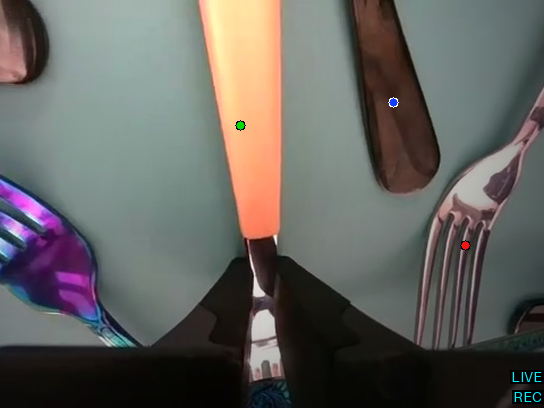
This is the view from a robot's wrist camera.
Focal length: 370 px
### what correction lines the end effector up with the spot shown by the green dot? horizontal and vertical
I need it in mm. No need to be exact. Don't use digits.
Left: seven millimetres; up: forty-six millimetres.

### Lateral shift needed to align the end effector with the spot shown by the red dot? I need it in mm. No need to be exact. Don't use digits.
Right: sixty-five millimetres.

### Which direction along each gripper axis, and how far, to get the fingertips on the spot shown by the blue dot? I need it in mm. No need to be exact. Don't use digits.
Right: thirty-two millimetres; up: forty-nine millimetres; back: zero millimetres.

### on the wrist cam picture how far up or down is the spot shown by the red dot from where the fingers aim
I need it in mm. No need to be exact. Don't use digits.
Up: six millimetres.

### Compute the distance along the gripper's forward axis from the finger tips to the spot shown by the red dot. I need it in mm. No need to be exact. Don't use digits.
Six millimetres.

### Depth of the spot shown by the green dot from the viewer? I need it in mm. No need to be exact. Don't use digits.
Seventy-four millimetres.

